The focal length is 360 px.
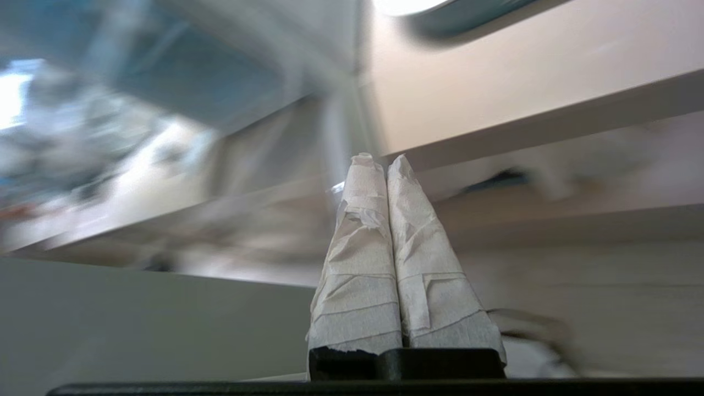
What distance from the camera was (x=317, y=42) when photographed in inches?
19.34

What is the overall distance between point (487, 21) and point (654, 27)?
152 millimetres

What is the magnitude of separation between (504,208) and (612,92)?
55.3cm

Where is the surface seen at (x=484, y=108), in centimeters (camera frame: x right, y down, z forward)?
(14.2, -9.9, 38.4)

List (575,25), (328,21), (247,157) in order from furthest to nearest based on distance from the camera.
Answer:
1. (247,157)
2. (328,21)
3. (575,25)

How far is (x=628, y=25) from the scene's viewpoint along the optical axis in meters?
0.31

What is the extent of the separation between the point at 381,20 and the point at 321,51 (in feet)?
0.36

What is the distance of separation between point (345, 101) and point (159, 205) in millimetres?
594

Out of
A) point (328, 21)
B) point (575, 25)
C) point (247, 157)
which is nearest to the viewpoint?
point (575, 25)

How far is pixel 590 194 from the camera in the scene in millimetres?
711

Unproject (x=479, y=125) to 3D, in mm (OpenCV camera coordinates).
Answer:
(135, -80, 382)

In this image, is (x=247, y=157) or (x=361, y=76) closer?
(x=361, y=76)

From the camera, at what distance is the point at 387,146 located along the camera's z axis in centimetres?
46.6

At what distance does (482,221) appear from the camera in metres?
0.86

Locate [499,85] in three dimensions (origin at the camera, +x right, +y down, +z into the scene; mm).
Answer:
(156, -122, 378)

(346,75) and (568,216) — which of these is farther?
(568,216)

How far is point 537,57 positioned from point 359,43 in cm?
27.5

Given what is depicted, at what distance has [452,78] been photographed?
42.1 centimetres

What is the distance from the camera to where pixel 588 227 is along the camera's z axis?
0.74 m

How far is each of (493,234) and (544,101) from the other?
0.56 metres

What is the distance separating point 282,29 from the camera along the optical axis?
17.57 inches

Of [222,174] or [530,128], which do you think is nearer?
[530,128]

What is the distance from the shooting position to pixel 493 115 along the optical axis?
375mm
